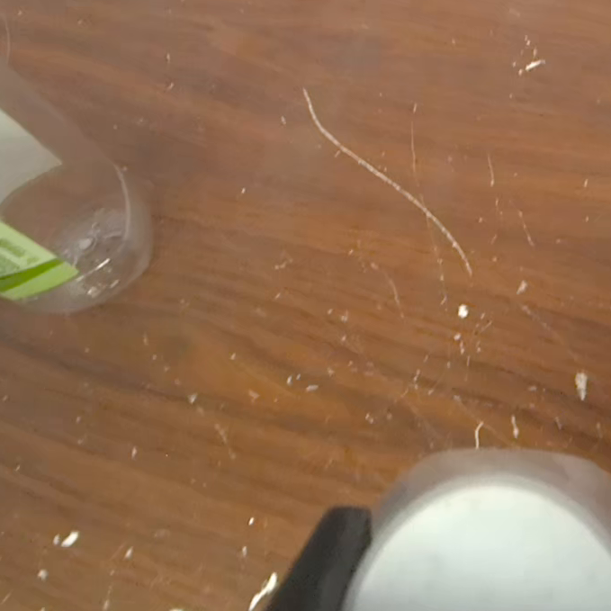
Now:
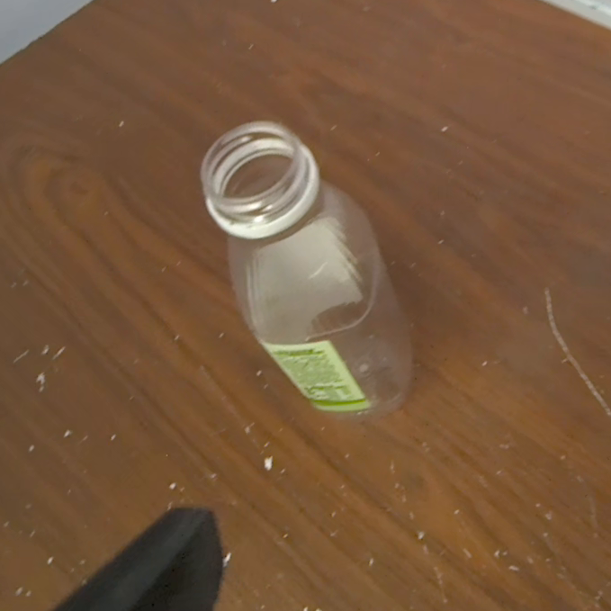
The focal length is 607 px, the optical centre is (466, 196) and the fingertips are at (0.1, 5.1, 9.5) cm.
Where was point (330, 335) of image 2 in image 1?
out of view
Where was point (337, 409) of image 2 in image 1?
[46, 293]
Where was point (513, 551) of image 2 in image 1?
[308, 370]
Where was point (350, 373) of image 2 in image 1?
out of view
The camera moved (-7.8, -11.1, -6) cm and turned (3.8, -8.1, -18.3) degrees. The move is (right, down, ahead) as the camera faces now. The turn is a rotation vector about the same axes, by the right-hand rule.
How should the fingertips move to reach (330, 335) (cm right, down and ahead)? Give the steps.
Same point in image 1: out of view, so can't triangulate
Depth ≈ 27.6 cm
Right of the camera ≈ -6.2 cm
Down from the camera ≈ 5.9 cm
Offset = (right, down, depth) - fingertips = (-6.2, 5.9, 27.6) - (0.1, 5.1, 9.5) = (-6.3, 0.8, 18.1) cm
Between the fingers? no
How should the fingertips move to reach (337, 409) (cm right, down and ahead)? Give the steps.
Same point in image 1: (46, 293)
Lens distortion: small
With the camera's turn undone = (46, 293) rotated by (-3.8, 8.1, 18.3) degrees = (145, 210)
Shift in y = 210 - 409 = -199 px
Pixels from centre = 210 - 196 = 14 px
Depth = (focal length · move down - pixels from centre · move ahead) / shift = (607 · (-11.1) - 14 · (-6)) / (-199) = (-6737.7 - (-84)) / (-199) = -6653.7 / (-199) = 33.4 cm
Right of the camera ≈ -7.1 cm
Down from the camera ≈ 11.0 cm
Offset = (right, down, depth) - fingertips = (-7.1, 11.0, 33.4) - (0.1, 5.1, 9.5) = (-7.2, 5.9, 23.9) cm
Between the fingers? no
